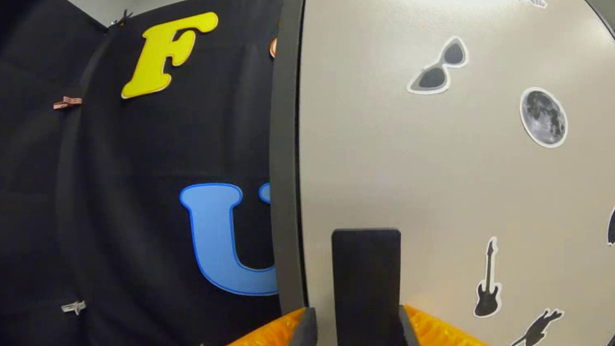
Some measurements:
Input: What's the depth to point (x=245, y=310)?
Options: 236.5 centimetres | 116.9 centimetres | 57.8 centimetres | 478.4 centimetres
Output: 57.8 centimetres
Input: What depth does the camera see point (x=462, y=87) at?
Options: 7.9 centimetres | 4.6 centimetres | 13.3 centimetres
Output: 13.3 centimetres
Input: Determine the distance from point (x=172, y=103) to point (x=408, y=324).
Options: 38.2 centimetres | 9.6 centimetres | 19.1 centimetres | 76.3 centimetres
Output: 76.3 centimetres
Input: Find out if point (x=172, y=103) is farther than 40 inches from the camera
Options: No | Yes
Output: No
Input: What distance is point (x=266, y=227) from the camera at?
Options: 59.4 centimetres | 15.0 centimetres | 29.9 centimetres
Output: 59.4 centimetres
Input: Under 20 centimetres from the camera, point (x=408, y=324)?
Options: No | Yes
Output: Yes
